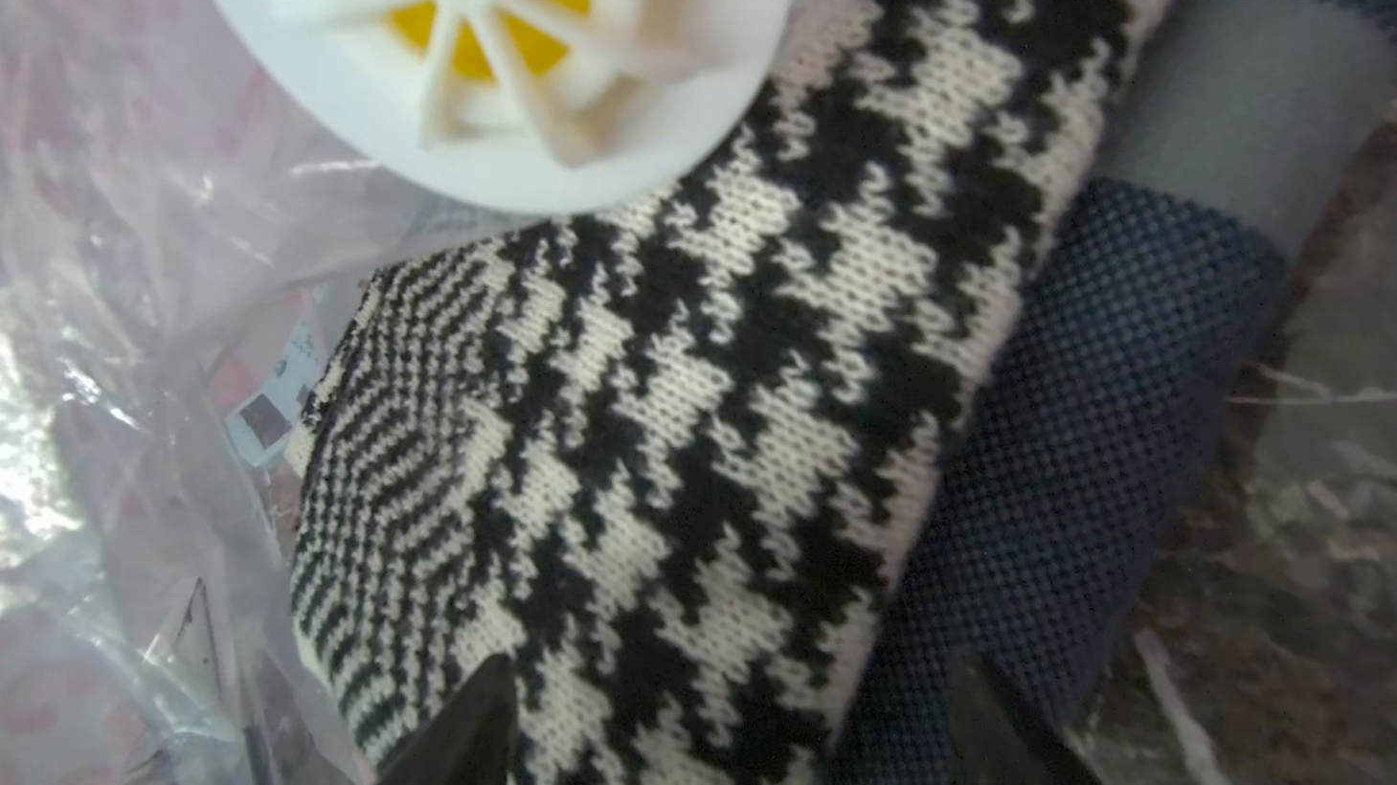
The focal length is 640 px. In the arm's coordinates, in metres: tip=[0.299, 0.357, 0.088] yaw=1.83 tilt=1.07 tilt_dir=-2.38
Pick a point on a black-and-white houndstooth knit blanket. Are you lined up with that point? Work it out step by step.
Black-and-white houndstooth knit blanket: pixel (642, 409)
Where the gripper would land if lowered straight down: (744, 691)
Gap right in the image ≈ -0.007 m
Gap up in the image ≈ 0.038 m
Image right, in the arm's axes = (cos(yaw), sin(yaw)) = (cos(1.83), sin(1.83)) = (-0.256, 0.967)
Image up, in the arm's axes = (-sin(yaw), cos(yaw)) = (-0.967, -0.256)
Move = gap right × image right + gap up × image up = -0.007 × (-0.256, 0.967) + 0.038 × (-0.967, -0.256) = (-0.035, -0.016) m
Target = tip + move = (0.299, 0.357) + (-0.035, -0.016) = (0.264, 0.341) m
Distance to move = √((-0.035)² + (-0.016)²) = 0.038 m
Lined up (within 0.02 m)? 0.038 ≥ 0.02, so no
